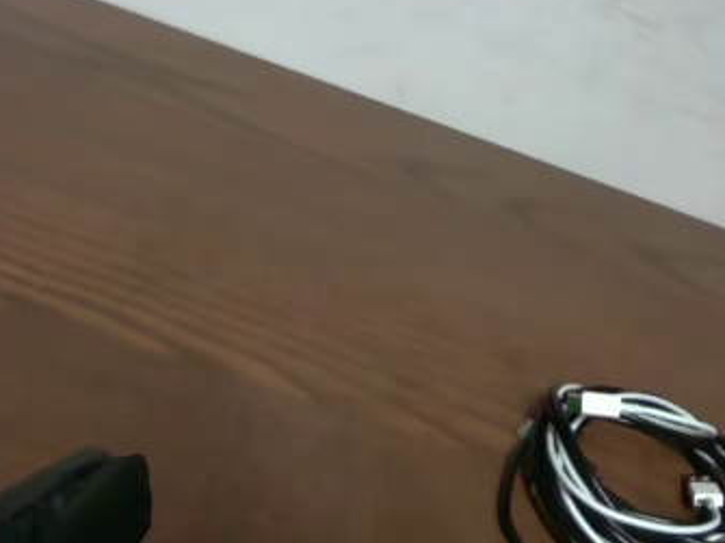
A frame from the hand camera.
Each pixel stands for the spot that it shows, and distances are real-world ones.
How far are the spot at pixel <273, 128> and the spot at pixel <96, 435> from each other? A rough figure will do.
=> 28 cm
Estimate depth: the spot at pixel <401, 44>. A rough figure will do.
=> 57 cm
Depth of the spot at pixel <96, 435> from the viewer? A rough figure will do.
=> 28 cm
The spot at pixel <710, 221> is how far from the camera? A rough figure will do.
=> 59 cm
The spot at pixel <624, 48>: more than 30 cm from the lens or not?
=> Yes
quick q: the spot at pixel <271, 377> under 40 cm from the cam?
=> Yes
